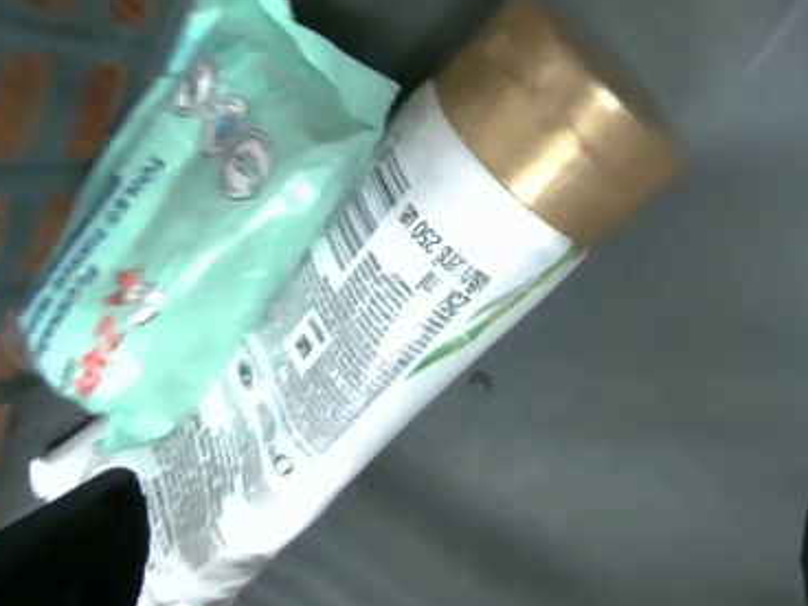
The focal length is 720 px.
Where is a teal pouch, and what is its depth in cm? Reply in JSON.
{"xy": [238, 152], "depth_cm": 14.9}
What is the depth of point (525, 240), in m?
0.142
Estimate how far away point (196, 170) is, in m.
0.152
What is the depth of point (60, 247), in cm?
17.4
